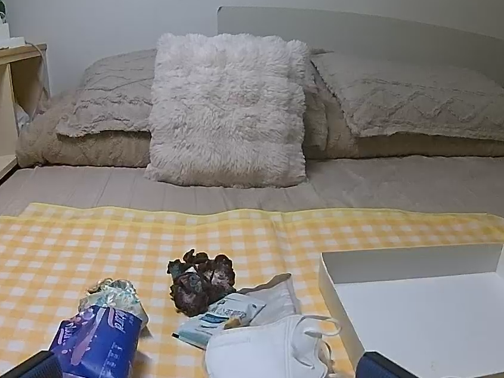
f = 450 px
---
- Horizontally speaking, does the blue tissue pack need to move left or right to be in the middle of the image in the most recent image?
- right
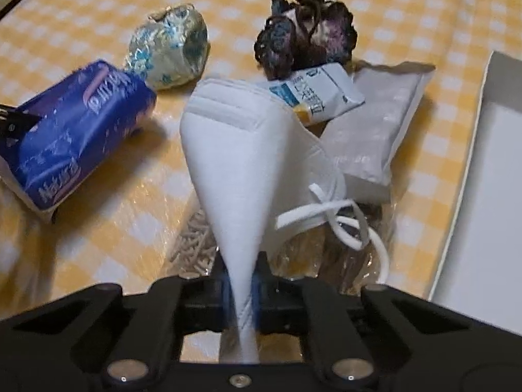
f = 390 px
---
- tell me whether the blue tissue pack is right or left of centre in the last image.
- left
